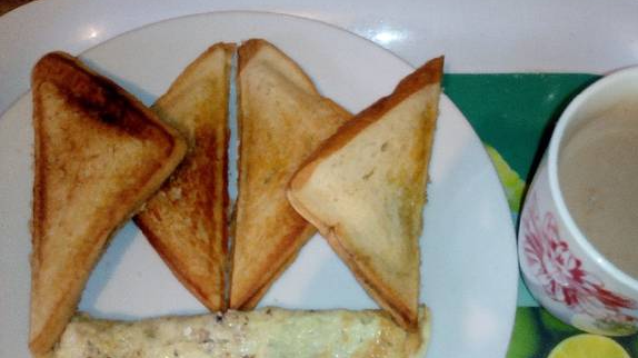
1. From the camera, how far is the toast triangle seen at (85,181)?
About 43.6 centimetres from the camera.
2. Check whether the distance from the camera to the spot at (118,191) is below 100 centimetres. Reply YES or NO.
YES
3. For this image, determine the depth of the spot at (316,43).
The spot at (316,43) sits about 46.7 centimetres away.
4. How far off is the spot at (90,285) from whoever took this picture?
I'd say 42.8 centimetres.
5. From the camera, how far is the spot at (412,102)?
It's roughly 44.1 centimetres from the lens.
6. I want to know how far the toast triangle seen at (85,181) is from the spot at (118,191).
The distance is about 1.7 centimetres.
